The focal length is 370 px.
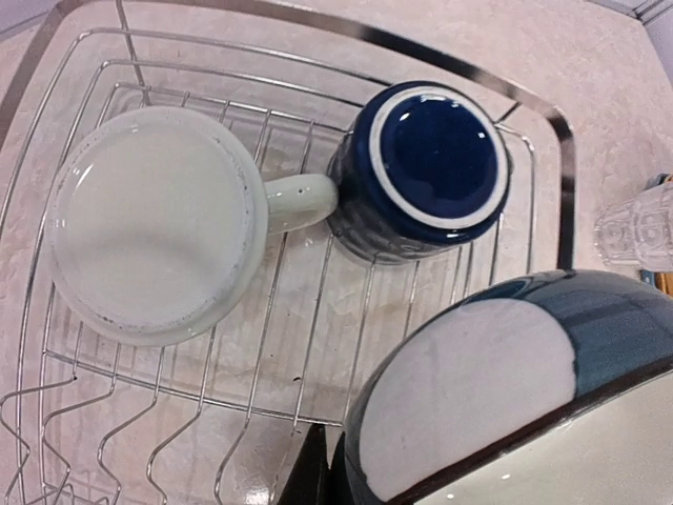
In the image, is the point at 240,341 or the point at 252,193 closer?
the point at 252,193

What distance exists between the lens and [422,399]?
0.213 feet

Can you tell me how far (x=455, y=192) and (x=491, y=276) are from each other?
0.15 m

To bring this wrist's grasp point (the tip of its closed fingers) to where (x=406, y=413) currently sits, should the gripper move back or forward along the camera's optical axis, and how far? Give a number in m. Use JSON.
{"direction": "back", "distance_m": 0.029}

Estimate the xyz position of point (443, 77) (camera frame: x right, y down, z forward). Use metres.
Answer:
(0.093, -0.155, 0.294)

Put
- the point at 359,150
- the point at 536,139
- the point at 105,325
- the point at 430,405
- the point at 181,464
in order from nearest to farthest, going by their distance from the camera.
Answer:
1. the point at 430,405
2. the point at 105,325
3. the point at 359,150
4. the point at 181,464
5. the point at 536,139

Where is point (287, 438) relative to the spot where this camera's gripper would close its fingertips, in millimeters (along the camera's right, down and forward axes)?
(-37, 81, 148)

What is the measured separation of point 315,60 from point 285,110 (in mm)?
53

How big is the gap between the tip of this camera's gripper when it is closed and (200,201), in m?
0.10

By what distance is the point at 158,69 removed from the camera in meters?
0.25

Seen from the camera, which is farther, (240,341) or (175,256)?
(240,341)

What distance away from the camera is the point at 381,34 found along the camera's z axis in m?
0.16

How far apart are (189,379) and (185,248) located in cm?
13.8

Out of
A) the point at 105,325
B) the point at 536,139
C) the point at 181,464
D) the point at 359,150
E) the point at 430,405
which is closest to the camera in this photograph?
the point at 430,405

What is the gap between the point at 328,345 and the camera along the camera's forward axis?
10.00 inches

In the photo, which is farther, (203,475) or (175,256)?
(203,475)

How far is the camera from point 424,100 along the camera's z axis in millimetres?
162

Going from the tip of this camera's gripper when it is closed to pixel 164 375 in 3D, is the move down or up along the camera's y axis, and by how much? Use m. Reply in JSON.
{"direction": "down", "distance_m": 0.034}

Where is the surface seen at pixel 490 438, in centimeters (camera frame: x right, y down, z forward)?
(2.5, 3.0, 5.2)

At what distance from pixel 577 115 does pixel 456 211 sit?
298mm

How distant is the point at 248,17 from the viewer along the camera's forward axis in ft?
0.87

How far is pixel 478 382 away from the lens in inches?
2.35

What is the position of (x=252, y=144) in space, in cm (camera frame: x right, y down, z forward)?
(-6.1, -7.8, 25.6)

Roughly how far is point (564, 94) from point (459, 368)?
39.4cm

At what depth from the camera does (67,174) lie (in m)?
0.13

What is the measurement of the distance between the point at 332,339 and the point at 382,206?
0.13m

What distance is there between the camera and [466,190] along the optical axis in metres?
0.16
